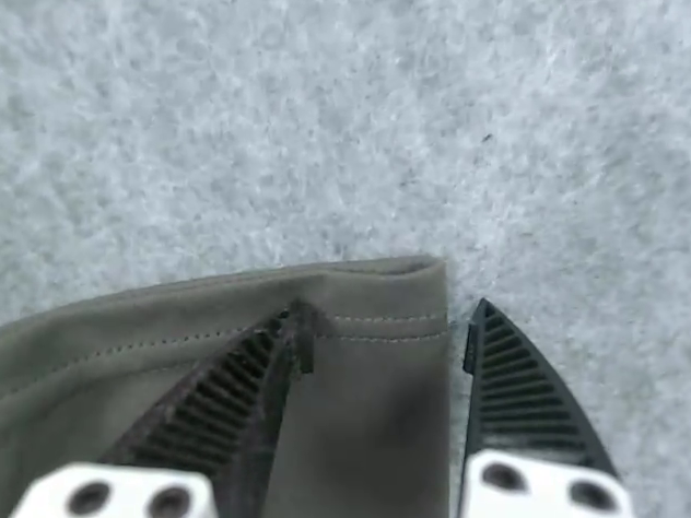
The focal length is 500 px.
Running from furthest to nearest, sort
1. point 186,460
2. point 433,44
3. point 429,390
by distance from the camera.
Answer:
point 429,390
point 433,44
point 186,460

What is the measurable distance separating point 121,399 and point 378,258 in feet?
0.231

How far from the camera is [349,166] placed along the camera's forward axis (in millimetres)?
109

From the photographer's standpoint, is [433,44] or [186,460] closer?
[186,460]

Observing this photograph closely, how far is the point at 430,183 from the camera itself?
0.365 feet

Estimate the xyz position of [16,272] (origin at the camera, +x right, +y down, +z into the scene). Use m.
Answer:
(-0.074, 0.003, 0.112)

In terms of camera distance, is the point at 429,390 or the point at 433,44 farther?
the point at 429,390

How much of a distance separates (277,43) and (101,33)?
0.035 metres

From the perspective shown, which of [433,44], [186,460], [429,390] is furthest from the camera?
[429,390]

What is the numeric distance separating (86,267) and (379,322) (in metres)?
0.068

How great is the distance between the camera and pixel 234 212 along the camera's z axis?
0.363 ft

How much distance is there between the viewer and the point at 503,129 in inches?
4.29

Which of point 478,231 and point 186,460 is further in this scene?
point 478,231

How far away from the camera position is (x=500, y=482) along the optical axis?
7.6 cm

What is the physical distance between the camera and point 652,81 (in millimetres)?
108

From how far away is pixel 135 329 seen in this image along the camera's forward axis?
0.374 ft

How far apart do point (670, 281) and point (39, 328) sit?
0.149 m

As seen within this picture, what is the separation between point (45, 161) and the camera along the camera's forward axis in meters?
0.105

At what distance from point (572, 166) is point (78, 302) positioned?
11.7 cm

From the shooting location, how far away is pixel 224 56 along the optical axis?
101 millimetres

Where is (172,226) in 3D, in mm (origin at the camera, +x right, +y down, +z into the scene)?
(-39, -7, 111)

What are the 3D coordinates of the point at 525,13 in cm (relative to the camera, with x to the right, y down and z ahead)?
(3.7, -5.0, 10.2)
